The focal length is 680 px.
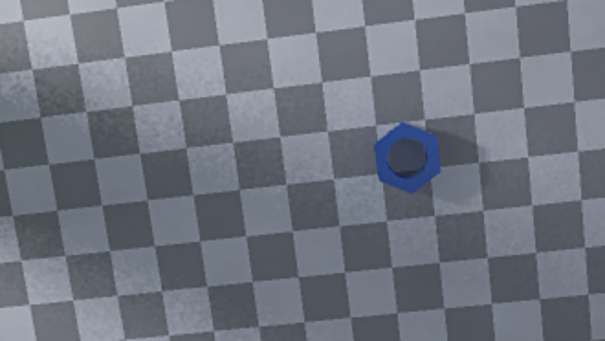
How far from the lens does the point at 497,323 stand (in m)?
0.364

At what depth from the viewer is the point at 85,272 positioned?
38.9cm

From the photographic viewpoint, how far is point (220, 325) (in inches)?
15.07

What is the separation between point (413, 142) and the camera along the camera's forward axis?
14.20 inches

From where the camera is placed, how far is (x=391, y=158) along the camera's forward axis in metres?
0.363

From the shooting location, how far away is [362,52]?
0.359 metres

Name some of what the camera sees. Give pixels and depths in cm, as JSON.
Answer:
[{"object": "nut", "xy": [418, 176], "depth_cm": 34.5}]

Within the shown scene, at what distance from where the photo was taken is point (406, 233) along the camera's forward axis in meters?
0.366

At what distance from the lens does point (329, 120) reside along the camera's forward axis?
14.36 inches
